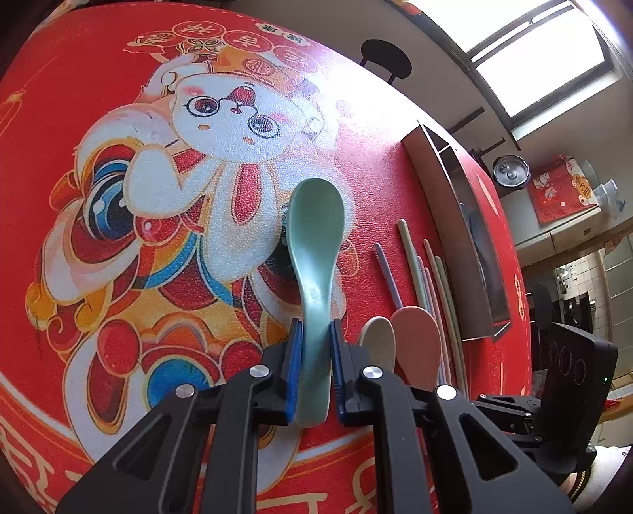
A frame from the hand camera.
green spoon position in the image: (x=316, y=237)
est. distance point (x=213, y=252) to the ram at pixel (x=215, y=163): Not in this picture.
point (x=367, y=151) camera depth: 233 mm.
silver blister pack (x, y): Silver blister pack not found.
